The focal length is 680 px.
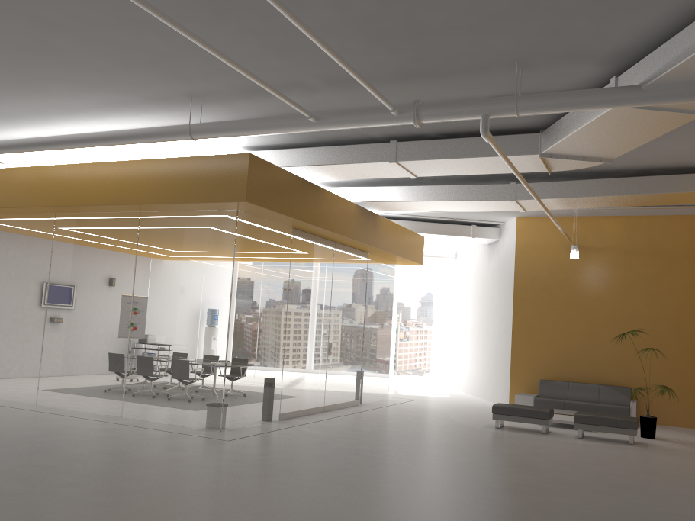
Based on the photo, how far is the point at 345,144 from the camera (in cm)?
1070

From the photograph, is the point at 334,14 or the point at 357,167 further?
the point at 357,167

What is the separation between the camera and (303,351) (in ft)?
39.7

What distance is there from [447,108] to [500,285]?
10.2 m

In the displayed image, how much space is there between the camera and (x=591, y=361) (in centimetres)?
1507

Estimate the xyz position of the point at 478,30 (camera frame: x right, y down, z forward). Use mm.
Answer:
(1242, -2175, 6457)

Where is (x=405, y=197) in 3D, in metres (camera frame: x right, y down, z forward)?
(1.08, -1.16, 12.63)

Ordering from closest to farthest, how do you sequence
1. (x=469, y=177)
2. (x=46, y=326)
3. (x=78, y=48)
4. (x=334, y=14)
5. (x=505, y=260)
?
(x=334, y=14) < (x=78, y=48) < (x=46, y=326) < (x=469, y=177) < (x=505, y=260)

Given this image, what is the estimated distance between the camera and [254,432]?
32.6ft

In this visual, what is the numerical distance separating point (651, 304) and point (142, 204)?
1082 centimetres

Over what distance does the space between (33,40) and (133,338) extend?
4928mm

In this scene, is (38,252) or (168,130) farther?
(38,252)

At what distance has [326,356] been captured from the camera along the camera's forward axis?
12988 mm

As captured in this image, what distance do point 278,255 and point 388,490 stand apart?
5.22 meters

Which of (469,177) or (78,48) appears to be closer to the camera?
(78,48)

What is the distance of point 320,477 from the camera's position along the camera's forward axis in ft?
23.9

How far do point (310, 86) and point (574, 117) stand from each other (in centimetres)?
318

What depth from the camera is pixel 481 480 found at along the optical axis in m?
7.64

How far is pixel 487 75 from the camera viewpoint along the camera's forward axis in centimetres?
753

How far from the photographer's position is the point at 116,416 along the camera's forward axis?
34.7ft

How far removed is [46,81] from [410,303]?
16871 mm

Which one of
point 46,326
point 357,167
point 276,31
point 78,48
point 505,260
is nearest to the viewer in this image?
point 276,31

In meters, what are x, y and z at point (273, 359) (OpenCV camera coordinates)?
(-1.22, 1.64, 11.13)
